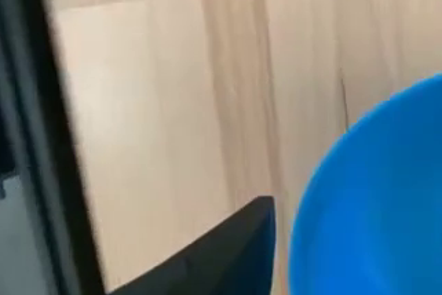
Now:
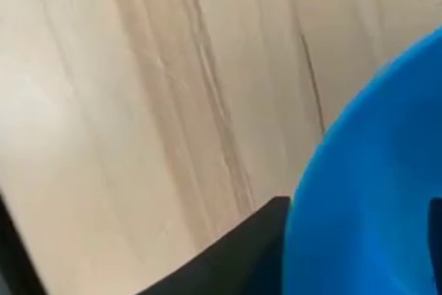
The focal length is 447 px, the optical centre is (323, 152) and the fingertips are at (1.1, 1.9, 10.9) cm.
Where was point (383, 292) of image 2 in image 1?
[368, 280]
